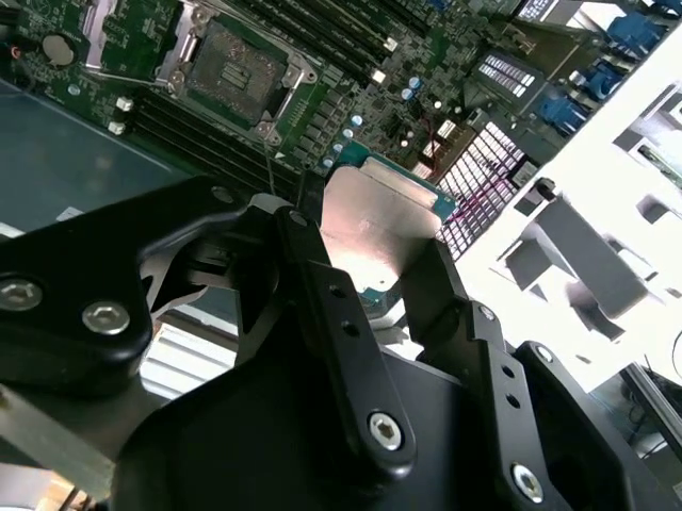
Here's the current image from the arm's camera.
How far away from the viewer does the point at column 502, row 191 sit?
[A] 15.1 cm
[B] 21.9 cm
[C] 31.9 cm
[D] 10.4 cm
-> B
Find the real distance, not the image one, between the open processor socket at column 232, row 72 and the point at column 464, row 401.
[A] 16.2 cm
[B] 29.1 cm
-> B
Compute the norm of the vector from the cpu at column 375, row 218 to the point at column 198, row 63.
[A] 22.9 cm
[B] 44.3 cm
[C] 85.8 cm
-> A
What's the as-the-crow-flies distance from the point at column 237, row 412 to the point at column 109, row 340?
[A] 8.9 cm
[B] 2.1 cm
[C] 4.3 cm
[D] 1.0 cm
-> B
Find the depth of the open processor socket at column 232, row 72.
[A] 30.5 cm
[B] 19.9 cm
[C] 46.7 cm
-> A
From the camera's point of view, is the cpu at column 375, row 218 more than 30 cm away?
[A] No
[B] Yes
-> A
The point at column 198, row 63 — depth?
[A] 30.0 cm
[B] 13.8 cm
[C] 65.2 cm
[D] 141.7 cm
-> A
